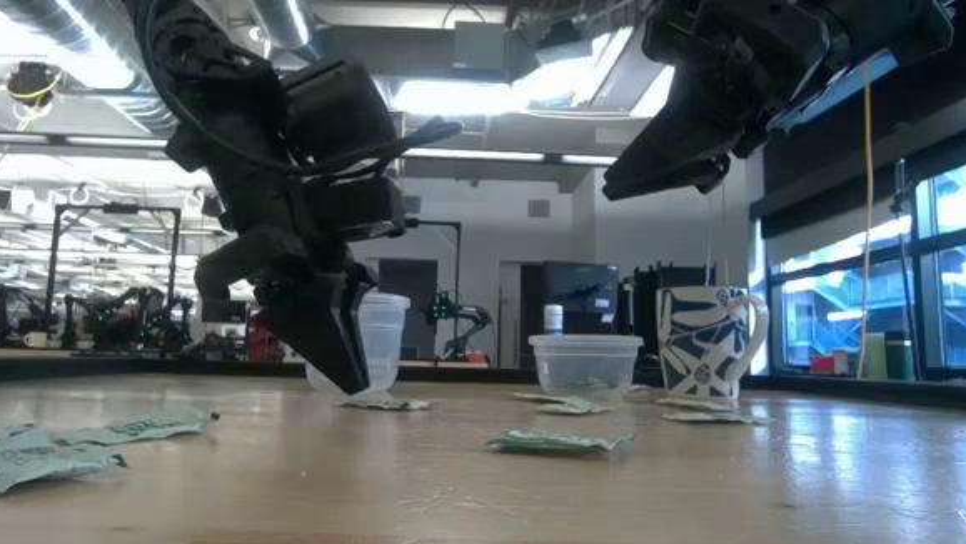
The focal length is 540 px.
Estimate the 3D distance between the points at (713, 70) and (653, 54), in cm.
9.2
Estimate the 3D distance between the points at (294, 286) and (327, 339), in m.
0.042
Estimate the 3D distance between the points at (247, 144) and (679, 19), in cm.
29.0
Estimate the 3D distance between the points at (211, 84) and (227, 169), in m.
0.062
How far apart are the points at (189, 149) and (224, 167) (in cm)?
3.8
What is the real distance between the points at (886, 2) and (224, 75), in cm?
40.3
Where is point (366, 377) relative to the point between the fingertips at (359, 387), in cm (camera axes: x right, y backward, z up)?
0.4, -0.6, 0.6
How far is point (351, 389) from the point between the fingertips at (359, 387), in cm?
1.1
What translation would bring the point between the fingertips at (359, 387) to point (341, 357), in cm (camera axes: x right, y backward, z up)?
-1.0, 1.4, 2.2
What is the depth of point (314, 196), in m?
0.358
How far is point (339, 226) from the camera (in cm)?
35.1
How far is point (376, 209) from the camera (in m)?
0.349
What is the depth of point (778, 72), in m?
0.260
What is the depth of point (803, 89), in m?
0.328
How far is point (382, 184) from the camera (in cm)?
35.2
